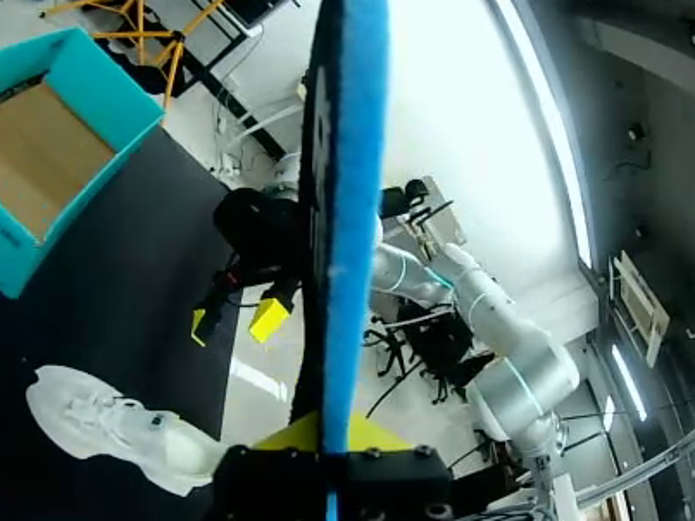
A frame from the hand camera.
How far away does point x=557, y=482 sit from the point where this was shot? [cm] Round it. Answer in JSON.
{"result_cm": 64}

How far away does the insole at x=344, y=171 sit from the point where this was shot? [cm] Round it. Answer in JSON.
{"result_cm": 6}

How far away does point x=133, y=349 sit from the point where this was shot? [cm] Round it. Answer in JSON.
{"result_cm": 49}

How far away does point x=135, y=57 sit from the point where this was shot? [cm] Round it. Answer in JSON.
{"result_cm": 198}

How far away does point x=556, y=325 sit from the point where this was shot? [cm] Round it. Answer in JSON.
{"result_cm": 479}

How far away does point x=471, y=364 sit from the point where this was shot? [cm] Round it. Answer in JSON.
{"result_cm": 402}

